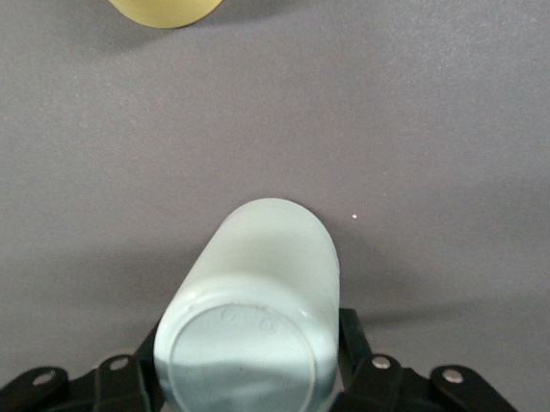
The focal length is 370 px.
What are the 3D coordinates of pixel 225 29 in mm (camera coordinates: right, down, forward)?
(-24, -87, 180)

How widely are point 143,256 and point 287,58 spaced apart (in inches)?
5.00

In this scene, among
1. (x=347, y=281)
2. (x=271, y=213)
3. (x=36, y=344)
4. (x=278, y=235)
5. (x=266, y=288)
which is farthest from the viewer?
(x=36, y=344)

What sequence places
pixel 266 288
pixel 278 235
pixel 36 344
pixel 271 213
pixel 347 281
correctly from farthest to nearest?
pixel 36 344 > pixel 347 281 > pixel 271 213 > pixel 278 235 > pixel 266 288

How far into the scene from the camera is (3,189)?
0.663ft

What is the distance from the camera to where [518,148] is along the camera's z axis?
6.91 inches

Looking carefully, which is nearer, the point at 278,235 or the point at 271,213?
the point at 278,235

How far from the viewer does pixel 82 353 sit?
212mm

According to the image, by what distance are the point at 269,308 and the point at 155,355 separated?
0.043 meters

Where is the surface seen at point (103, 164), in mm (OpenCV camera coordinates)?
(-90, -22, 195)

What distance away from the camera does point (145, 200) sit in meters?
0.196

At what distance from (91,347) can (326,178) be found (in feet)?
0.531

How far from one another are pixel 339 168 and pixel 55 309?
175mm

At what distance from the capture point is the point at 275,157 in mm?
187

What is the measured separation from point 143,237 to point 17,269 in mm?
76

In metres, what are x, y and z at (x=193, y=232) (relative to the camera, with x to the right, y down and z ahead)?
(-0.043, 0.014, 0.196)

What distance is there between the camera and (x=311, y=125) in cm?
18.3

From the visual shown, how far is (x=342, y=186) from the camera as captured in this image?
18.6cm

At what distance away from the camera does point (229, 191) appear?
0.191m

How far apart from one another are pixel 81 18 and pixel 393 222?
18.8cm

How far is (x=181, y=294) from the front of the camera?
118 mm

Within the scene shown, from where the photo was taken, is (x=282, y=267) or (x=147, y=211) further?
(x=147, y=211)

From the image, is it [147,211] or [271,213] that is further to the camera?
[147,211]
